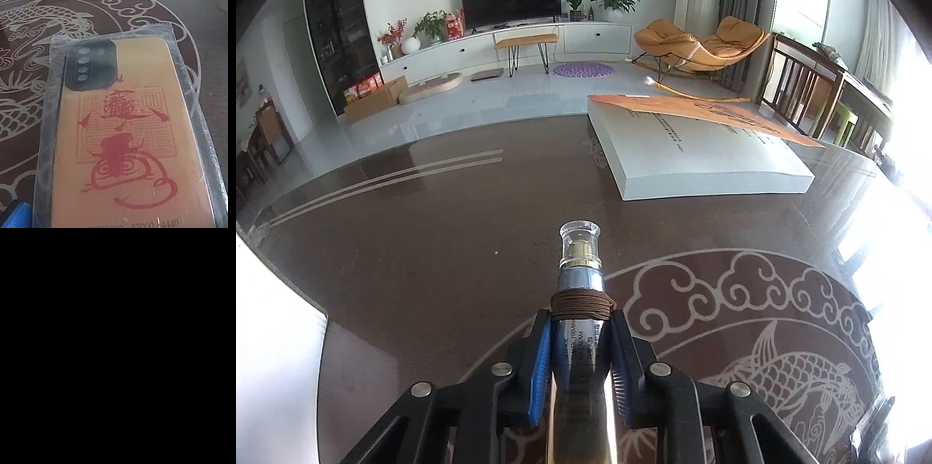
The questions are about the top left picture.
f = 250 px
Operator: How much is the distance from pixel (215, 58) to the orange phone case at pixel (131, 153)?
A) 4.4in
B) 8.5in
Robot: A
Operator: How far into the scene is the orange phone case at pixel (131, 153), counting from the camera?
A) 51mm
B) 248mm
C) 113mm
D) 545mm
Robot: C
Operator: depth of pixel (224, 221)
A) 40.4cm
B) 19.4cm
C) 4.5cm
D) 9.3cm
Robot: D
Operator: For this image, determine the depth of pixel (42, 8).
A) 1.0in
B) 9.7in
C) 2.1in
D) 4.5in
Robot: B
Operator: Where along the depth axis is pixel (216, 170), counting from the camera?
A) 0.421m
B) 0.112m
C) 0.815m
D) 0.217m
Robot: B
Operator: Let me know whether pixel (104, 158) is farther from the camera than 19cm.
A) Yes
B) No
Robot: B
